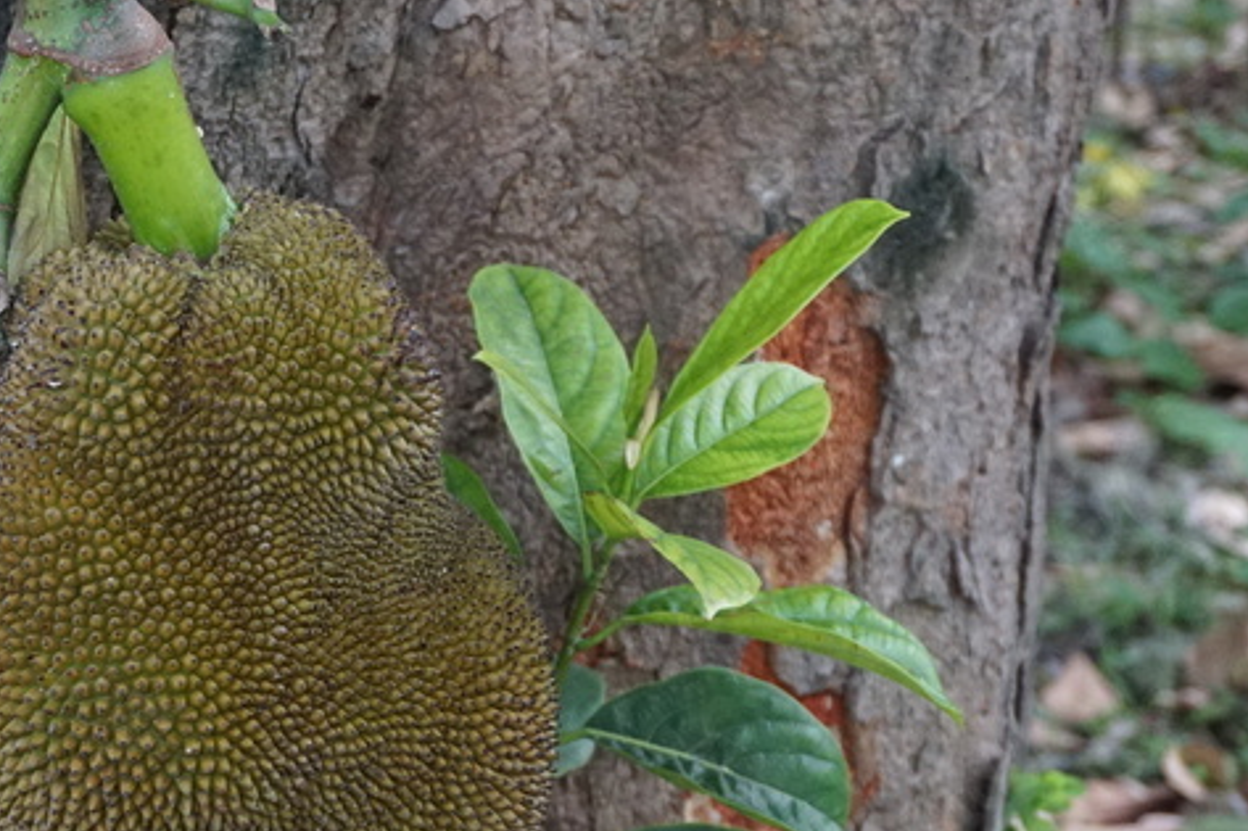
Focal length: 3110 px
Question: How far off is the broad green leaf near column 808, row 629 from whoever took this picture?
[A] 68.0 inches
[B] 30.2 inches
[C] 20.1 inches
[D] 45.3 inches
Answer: [D]

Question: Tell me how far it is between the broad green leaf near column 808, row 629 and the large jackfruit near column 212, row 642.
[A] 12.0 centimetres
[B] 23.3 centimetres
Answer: [B]

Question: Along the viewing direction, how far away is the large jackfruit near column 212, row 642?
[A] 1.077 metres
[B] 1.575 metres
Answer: [A]

